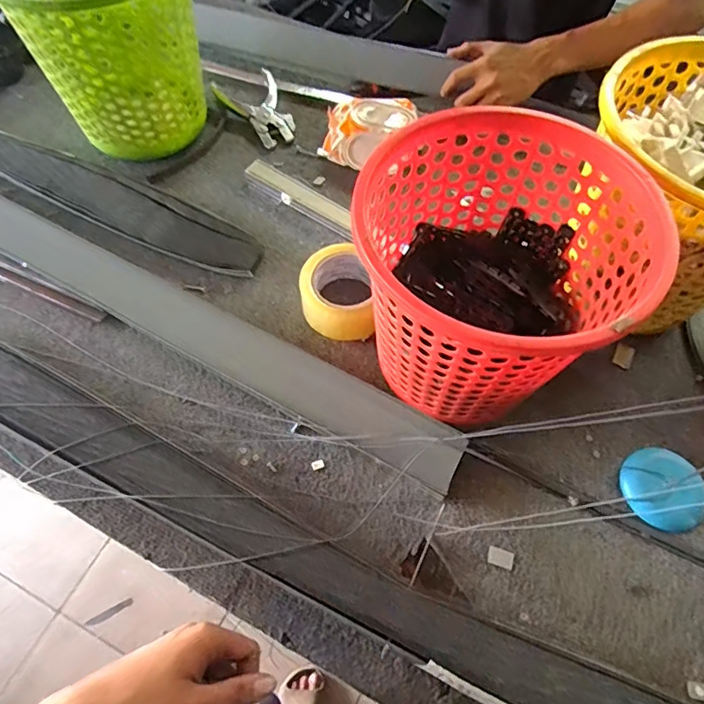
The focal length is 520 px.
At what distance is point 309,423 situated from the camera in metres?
0.580

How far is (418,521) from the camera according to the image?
0.542 m

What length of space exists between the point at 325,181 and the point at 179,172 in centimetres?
21.1

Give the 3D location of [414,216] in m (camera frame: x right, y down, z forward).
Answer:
(0.065, -0.140, 0.538)

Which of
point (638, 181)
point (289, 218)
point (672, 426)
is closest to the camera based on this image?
point (638, 181)

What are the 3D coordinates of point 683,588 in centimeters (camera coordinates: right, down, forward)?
(33.0, 23.5, 51.6)

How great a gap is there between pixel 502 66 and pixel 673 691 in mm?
776

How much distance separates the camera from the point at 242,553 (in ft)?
1.658

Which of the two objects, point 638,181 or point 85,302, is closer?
point 638,181

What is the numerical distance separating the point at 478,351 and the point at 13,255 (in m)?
0.570

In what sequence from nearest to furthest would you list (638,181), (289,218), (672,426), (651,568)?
(638,181) < (651,568) < (672,426) < (289,218)

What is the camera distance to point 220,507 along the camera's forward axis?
1.684ft

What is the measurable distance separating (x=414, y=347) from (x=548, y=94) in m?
0.663

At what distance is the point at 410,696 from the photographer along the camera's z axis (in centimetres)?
47.1

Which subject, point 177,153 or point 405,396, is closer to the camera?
point 405,396

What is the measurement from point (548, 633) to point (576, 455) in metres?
0.184

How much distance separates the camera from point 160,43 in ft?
2.200

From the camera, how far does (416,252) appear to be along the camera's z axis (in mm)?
543

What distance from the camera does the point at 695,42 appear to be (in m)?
0.538

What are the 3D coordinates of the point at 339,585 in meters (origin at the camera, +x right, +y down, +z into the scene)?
(-0.012, 0.223, 0.495)

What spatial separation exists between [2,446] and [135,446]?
144mm

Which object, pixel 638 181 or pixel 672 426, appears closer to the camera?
pixel 638 181

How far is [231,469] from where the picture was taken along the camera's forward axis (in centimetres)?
55.7
